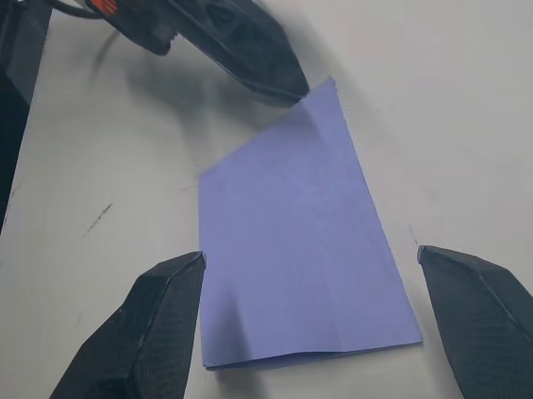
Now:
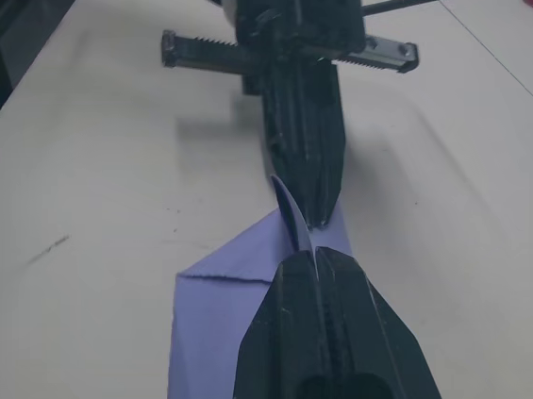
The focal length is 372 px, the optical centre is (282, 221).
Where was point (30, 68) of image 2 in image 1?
[41, 86]
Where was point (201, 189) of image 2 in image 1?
[208, 142]
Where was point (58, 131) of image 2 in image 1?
[79, 131]
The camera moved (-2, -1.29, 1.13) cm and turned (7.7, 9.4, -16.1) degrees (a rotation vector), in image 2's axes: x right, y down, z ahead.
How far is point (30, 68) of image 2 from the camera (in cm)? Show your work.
Same point in image 1: (41, 86)
Lens distortion: small
With the camera's turn undone = (41, 86) rotated by (-7.7, -9.4, 16.1) degrees = (7, 54)
Shift in x = 7 − 30 = -23 px
Pixels from centre = 7 − 282 = -275 px
Depth = (focal length × move right − pixels from centre × move ahead) ÷ shift = (372 × (-2) − (-275) × 1.13) ÷ (-23) = (-744 − (-310.75)) ÷ (-23) = -433.25 ÷ (-23) = 18.8 cm
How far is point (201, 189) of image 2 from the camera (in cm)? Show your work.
Same point in image 1: (208, 142)
Lens distortion: small
With the camera's turn undone = (208, 142) rotated by (-7.7, -9.4, 16.1) degrees = (164, 164)
Shift in x = 164 − 201 = -37 px
Pixels from centre = 164 − 282 = -118 px
Depth = (focal length × move right − pixels from centre × move ahead) ÷ shift = (372 × (-2) − (-118) × 1.13) ÷ (-37) = (-744 − (-133.34)) ÷ (-37) = -610.66 ÷ (-37) = 16.5 cm
